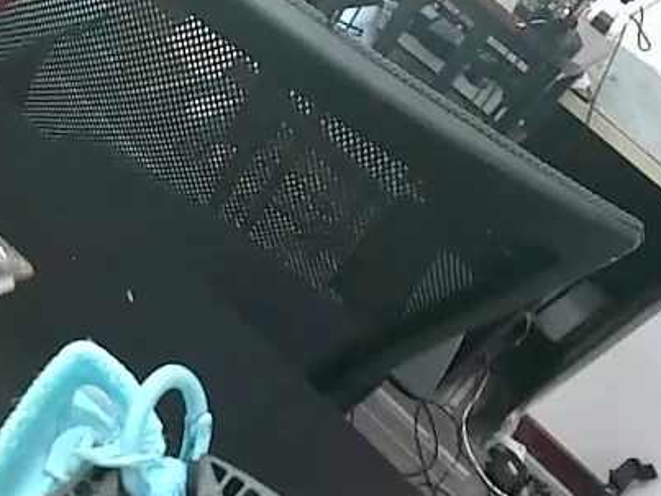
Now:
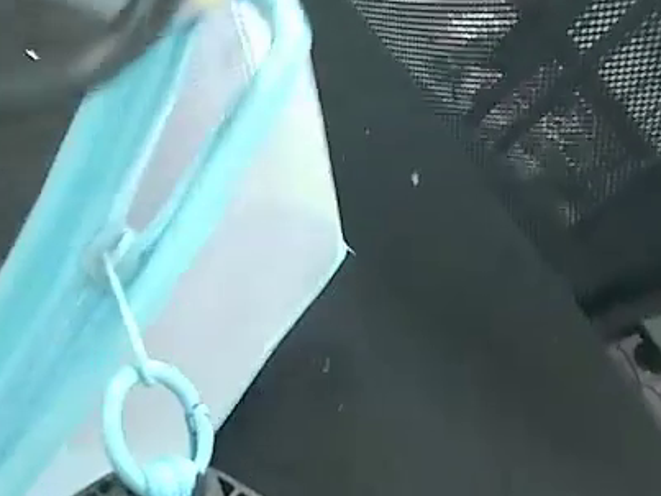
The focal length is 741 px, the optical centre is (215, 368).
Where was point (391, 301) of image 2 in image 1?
hidden
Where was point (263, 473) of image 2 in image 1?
out of view
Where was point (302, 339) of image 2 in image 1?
out of view
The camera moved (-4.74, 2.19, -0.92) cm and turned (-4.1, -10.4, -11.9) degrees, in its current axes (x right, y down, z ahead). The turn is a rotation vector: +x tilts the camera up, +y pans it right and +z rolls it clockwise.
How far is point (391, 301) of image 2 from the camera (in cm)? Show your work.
Match in image 1: hidden, so can't triangulate
Depth ~ 42.7 cm
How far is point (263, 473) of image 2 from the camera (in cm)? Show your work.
Match in image 1: out of view, so can't triangulate
Depth ~ 35.0 cm
